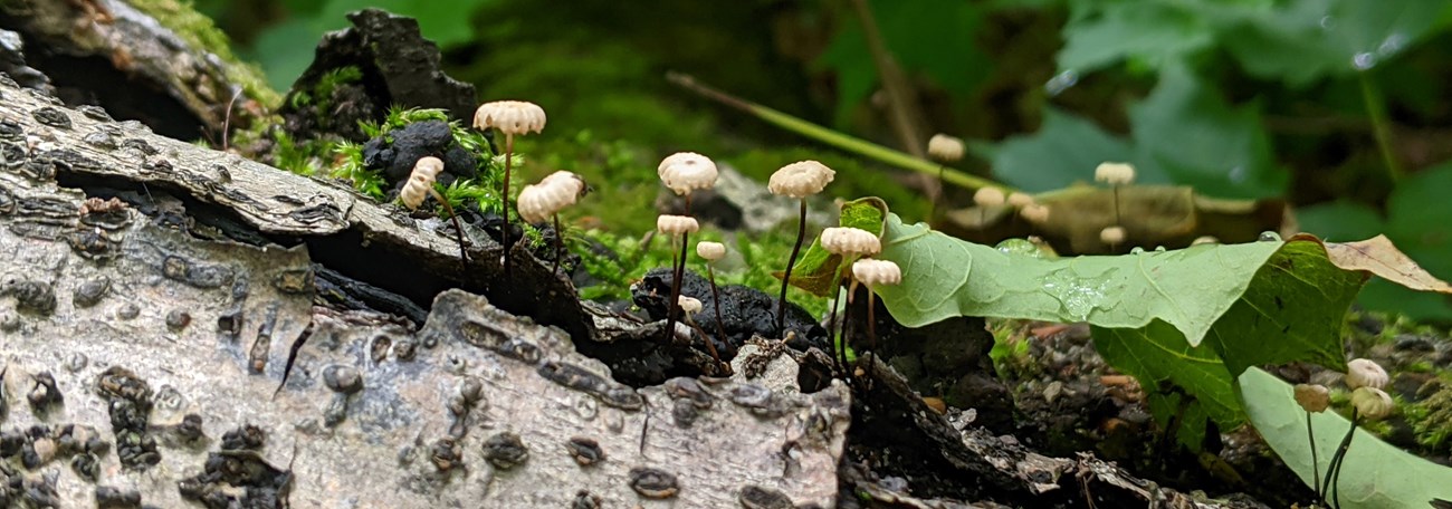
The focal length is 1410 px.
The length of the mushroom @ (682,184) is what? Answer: 2.9 cm.
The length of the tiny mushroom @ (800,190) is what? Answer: 2.9 cm.
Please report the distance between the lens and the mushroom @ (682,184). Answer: 22.7 cm.
